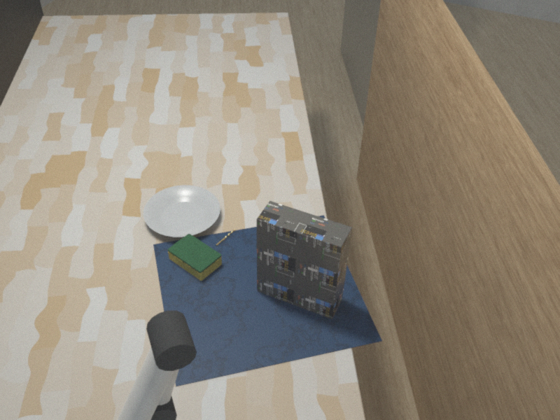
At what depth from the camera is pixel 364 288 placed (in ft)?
7.89

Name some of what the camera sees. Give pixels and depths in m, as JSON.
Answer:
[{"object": "plate", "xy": [181, 211], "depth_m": 1.481}, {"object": "sponge", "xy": [194, 256], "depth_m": 1.332}]

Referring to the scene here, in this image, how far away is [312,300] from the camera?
1.24 meters

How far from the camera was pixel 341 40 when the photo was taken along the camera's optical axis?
3907 millimetres

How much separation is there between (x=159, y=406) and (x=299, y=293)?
0.45m

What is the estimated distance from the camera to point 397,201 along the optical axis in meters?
2.18

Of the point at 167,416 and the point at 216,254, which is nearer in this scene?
the point at 167,416

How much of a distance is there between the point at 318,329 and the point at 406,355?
3.284 feet

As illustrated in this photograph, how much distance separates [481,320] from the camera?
4.760ft

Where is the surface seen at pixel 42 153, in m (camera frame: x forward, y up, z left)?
(1.642, 0.152, 0.640)

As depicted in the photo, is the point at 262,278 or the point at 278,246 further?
the point at 262,278

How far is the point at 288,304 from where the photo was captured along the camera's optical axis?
1.28 m

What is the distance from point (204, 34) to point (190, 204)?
89.7cm

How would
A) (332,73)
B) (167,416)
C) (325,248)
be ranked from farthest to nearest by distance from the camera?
1. (332,73)
2. (325,248)
3. (167,416)

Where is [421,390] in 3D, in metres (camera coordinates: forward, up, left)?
(1.960, -0.582, -0.456)

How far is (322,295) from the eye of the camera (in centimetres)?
121.8

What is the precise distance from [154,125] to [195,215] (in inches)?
16.11

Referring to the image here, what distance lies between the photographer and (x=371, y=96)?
8.293ft
